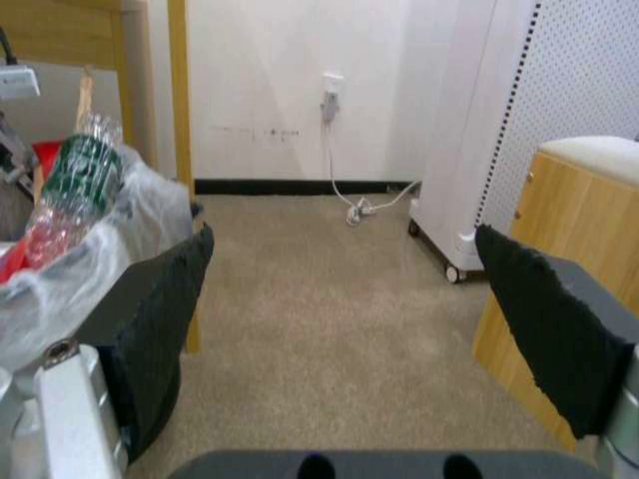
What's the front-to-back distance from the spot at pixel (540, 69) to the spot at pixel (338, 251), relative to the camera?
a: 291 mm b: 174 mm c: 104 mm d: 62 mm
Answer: a
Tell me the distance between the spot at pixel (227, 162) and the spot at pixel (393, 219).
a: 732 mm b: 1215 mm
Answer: a
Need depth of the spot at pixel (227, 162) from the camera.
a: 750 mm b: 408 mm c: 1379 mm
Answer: c
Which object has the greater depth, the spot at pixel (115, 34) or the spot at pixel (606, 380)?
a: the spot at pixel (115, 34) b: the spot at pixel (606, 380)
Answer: a
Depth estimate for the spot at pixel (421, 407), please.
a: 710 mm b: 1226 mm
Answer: a
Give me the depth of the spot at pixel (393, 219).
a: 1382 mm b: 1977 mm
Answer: a
